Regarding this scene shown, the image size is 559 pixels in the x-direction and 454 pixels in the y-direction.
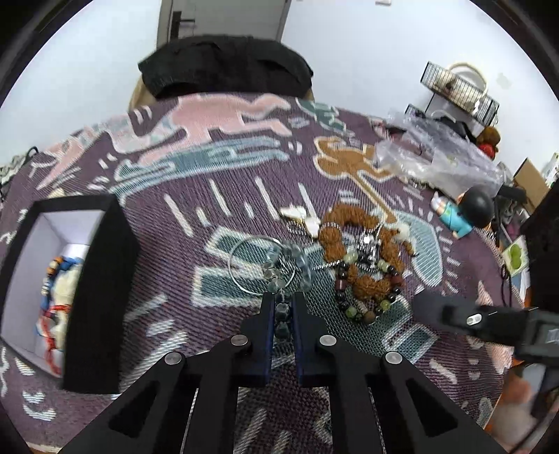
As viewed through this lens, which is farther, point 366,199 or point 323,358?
point 366,199

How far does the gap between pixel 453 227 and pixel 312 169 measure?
0.754 ft

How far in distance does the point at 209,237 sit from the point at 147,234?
5.5 centimetres

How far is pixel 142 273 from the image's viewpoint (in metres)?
0.135

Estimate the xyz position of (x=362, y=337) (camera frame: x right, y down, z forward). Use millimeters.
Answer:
(60, 70, 139)

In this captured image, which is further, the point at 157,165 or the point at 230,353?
the point at 157,165

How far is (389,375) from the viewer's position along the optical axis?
56 millimetres

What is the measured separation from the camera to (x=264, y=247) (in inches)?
6.73

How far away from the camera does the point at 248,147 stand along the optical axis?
25.9 cm

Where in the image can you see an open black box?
(66, 279)

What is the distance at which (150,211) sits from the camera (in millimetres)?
169

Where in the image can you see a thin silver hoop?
(244,269)

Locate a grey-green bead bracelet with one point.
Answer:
(291, 260)

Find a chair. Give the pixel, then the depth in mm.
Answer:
(223, 66), 391 mm

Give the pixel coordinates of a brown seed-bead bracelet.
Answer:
[360,240]

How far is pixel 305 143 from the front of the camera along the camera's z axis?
29.5 centimetres

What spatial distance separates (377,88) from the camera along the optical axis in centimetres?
71.5

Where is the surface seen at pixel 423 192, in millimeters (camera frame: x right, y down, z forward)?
(238, -85, 298)

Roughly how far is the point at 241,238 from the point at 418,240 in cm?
19.9

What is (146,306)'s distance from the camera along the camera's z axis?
0.400ft

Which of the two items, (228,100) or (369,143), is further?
(369,143)

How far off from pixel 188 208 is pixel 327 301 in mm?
141

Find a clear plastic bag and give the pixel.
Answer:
[436, 153]
